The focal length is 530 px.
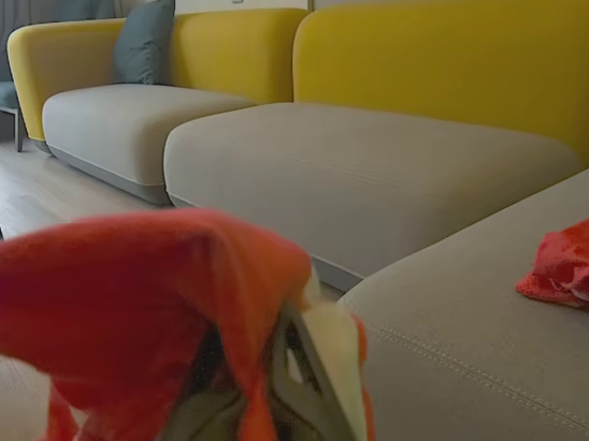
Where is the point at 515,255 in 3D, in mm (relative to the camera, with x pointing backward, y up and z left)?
(-664, -45, -274)

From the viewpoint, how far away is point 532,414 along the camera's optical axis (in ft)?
1.55

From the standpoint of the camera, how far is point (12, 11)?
3112 mm

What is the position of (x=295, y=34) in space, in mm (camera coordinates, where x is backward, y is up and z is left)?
(-2063, 713, 3)

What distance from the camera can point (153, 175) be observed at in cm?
187.7

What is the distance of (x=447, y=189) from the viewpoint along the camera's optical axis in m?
1.00

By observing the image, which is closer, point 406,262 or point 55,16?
point 406,262

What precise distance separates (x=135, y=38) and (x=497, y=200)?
214.0cm

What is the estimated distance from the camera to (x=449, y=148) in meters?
1.17

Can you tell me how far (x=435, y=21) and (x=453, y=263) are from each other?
106.4 cm

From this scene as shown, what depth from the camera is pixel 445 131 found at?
1.31 m

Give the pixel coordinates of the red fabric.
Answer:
(127, 298)

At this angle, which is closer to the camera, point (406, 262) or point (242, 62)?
point (406, 262)

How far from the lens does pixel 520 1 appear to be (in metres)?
1.35

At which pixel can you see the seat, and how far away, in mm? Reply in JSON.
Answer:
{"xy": [557, 364], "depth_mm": 490}

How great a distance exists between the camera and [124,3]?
3.45 m

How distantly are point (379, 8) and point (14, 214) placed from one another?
1.51 meters

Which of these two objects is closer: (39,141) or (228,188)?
(228,188)

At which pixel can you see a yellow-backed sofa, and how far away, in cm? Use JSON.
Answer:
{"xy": [482, 62], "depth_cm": 142.8}

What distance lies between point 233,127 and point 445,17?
662 mm
